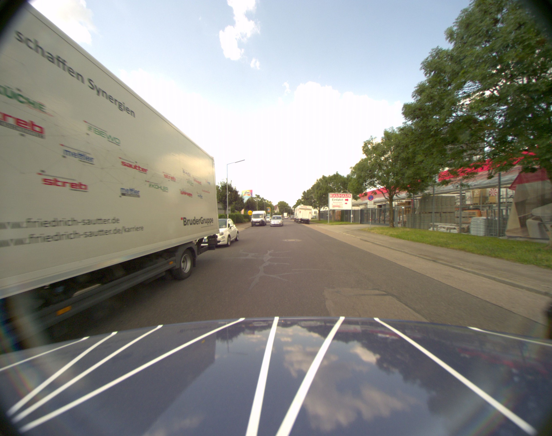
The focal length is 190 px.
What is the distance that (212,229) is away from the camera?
6598 millimetres

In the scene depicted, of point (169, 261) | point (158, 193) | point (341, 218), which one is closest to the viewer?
point (158, 193)

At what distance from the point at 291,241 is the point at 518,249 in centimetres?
994

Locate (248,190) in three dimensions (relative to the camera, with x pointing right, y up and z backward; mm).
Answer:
(-7654, 7959, -51183)

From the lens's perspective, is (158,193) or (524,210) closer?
(158,193)

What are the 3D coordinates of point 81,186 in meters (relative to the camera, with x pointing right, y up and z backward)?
(-2.34, 0.40, -2.32)

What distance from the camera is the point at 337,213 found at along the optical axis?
48.5 meters

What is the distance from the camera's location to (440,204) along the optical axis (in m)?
17.7

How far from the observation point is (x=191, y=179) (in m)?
5.19

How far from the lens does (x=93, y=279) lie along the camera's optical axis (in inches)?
93.5

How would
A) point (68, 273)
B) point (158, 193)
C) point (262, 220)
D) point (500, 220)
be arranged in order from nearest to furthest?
point (68, 273)
point (158, 193)
point (500, 220)
point (262, 220)

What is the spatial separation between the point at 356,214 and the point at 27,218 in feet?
122

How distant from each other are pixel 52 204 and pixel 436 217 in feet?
76.0

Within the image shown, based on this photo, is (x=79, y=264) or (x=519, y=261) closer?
(x=79, y=264)

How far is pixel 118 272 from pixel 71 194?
118cm

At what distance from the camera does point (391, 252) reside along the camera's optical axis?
9451 millimetres

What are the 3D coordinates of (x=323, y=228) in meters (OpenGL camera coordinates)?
(5.70, -1.09, -23.85)

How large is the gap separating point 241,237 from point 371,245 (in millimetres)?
9407

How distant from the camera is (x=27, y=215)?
1.80 metres

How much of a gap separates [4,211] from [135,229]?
148 centimetres

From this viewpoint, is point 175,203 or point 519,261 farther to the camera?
point 519,261

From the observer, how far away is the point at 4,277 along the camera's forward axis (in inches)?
64.3

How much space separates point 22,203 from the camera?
5.84 feet
